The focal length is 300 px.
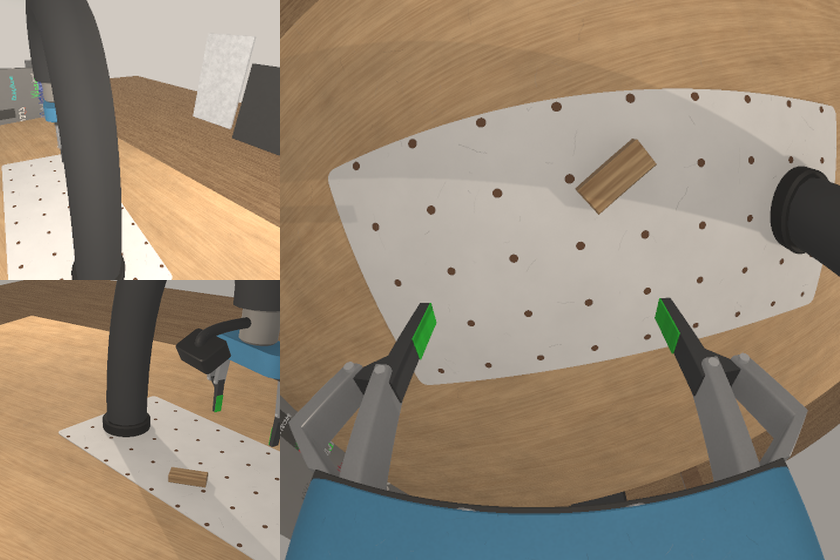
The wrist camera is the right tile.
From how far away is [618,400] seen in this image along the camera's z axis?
33.8 cm

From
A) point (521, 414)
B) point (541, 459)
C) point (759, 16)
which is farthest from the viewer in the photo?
point (541, 459)

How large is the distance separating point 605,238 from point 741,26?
0.768 ft

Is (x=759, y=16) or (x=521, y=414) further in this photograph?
(x=521, y=414)

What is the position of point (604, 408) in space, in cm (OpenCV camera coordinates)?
(5.6, 16.1, 34.4)

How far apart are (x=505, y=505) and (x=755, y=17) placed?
2.765ft

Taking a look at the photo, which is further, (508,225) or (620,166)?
(508,225)

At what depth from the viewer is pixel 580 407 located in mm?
337

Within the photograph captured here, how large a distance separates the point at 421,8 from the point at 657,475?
0.737 metres

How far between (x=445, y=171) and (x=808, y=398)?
714mm

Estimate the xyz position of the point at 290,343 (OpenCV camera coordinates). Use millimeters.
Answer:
(-352, 83, 268)

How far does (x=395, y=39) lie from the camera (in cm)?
14.7

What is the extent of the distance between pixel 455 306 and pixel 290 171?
0.213 m

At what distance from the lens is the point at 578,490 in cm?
46.9

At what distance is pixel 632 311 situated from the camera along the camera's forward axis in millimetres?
274

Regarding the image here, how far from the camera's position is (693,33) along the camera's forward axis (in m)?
0.161

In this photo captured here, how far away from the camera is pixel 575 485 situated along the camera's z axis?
456mm

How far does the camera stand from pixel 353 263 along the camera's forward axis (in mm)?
229

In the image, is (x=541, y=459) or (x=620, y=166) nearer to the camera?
(x=620, y=166)

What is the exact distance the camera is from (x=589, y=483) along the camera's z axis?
0.455m

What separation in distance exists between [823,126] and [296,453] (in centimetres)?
85.0

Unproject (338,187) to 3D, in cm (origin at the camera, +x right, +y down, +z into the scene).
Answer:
(-18.8, -7.9, 19.4)

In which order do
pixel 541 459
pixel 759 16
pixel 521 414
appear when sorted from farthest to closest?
pixel 541 459
pixel 521 414
pixel 759 16
